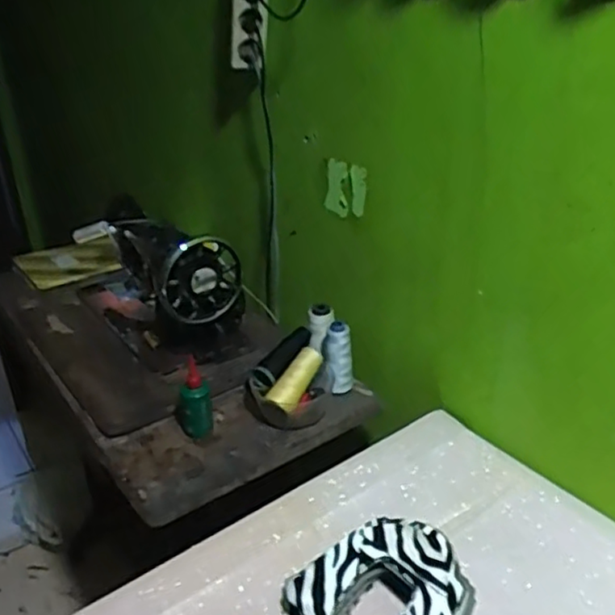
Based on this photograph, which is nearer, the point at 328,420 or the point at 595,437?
the point at 595,437

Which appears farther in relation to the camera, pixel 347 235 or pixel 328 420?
pixel 347 235

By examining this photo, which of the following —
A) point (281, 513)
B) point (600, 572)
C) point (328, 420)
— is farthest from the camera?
point (328, 420)

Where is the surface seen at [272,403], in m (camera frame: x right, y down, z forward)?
(-0.049, 0.134, 0.906)

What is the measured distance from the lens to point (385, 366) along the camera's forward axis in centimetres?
102.0

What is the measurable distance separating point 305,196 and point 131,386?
41.8cm

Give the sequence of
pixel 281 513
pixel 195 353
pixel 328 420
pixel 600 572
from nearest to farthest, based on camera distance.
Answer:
pixel 600 572
pixel 281 513
pixel 328 420
pixel 195 353

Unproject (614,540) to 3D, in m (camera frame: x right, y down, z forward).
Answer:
(0.343, 0.260, 0.721)

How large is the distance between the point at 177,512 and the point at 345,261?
0.52 meters

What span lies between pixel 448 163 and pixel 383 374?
35.5cm

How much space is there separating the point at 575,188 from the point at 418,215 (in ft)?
0.95

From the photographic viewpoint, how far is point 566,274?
2.307 feet

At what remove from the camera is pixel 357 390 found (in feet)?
3.27

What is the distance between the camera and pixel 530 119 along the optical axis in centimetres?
67.7

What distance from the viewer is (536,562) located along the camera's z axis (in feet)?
2.30

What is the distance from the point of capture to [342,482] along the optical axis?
2.664 feet

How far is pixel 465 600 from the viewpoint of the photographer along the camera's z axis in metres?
0.61

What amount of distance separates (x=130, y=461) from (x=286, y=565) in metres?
0.28

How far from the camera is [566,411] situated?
0.77m

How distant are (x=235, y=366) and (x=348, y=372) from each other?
0.19 metres

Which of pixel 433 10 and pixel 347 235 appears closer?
pixel 433 10

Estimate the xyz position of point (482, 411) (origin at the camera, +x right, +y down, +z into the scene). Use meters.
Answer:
(0.236, 0.140, 0.869)

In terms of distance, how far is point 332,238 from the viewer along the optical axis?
113.1cm
